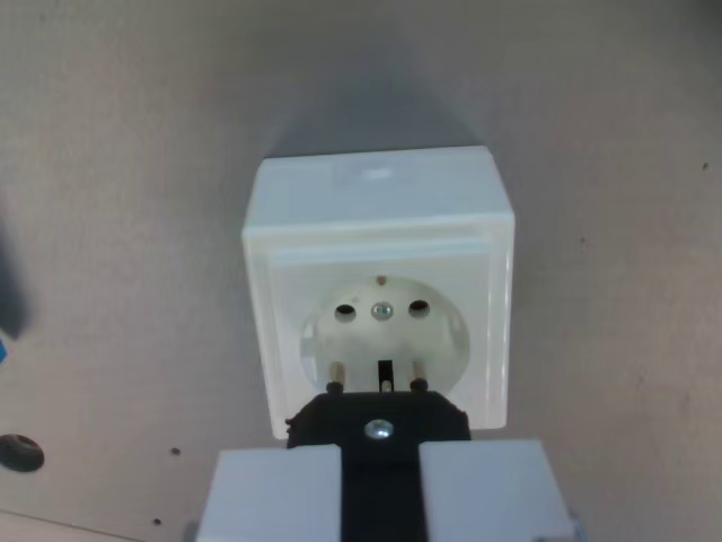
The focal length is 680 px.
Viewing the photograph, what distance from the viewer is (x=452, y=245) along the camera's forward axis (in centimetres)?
15.1

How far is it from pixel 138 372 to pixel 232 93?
9.8 centimetres

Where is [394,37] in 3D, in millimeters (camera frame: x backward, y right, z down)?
(-177, 8, -63)

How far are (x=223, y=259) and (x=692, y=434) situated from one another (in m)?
0.171

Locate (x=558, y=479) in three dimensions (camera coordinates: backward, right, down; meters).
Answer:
(-0.250, 0.071, 0.070)

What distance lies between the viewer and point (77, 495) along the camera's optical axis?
0.823 feet

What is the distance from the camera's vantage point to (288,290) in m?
0.154

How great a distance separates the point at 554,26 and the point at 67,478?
0.711ft

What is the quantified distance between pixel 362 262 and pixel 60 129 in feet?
0.316

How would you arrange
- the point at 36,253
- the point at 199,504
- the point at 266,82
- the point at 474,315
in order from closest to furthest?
the point at 474,315 → the point at 266,82 → the point at 36,253 → the point at 199,504

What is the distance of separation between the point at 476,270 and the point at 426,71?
6.0 cm

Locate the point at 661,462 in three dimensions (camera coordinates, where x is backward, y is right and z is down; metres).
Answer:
(-0.247, 0.107, 0.063)

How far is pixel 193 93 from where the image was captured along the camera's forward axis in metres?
0.182

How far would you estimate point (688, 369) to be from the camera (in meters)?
0.228

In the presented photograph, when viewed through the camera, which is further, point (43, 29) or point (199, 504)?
point (199, 504)

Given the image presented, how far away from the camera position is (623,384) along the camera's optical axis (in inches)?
9.06

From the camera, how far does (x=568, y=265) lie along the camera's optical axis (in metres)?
0.209

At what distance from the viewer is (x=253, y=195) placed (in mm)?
168

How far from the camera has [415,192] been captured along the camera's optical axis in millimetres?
164

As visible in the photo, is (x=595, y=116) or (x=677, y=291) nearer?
(x=595, y=116)

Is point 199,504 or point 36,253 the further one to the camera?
point 199,504

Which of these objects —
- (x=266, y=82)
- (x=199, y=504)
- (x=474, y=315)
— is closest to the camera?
(x=474, y=315)

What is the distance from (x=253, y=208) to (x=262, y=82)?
4.1cm
